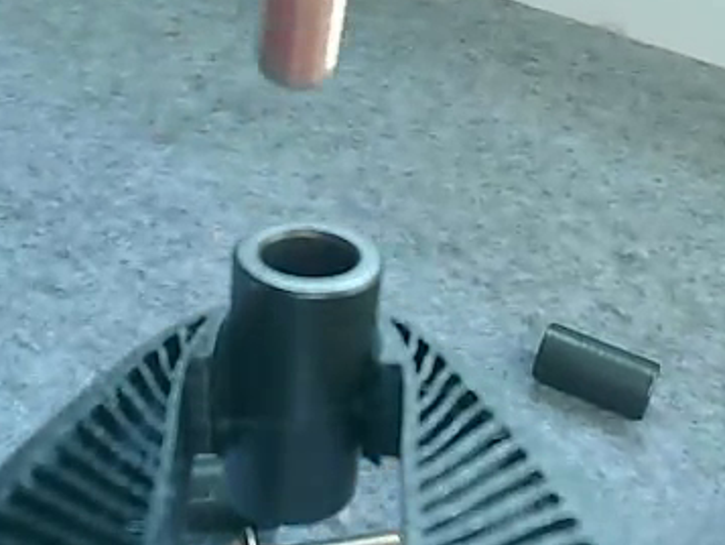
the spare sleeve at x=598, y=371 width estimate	1.9 centimeters
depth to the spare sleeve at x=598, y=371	27.0 centimeters
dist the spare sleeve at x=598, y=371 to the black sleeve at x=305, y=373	17.7 centimeters
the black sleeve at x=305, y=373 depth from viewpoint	11.6 centimeters
